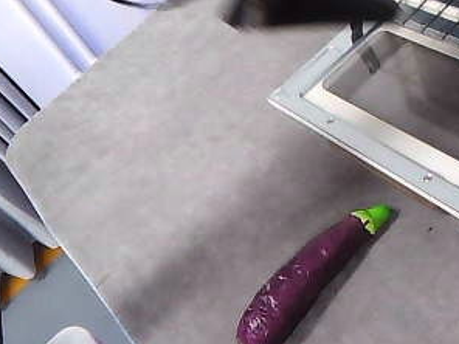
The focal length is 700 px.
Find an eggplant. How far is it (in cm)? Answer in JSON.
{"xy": [306, 278], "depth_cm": 56.1}
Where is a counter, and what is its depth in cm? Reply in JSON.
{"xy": [199, 197], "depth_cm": 71.6}
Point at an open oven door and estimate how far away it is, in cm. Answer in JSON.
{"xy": [448, 127], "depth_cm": 63.0}
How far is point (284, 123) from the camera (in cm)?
72.5
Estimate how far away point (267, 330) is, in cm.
54.9
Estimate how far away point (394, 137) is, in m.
0.595
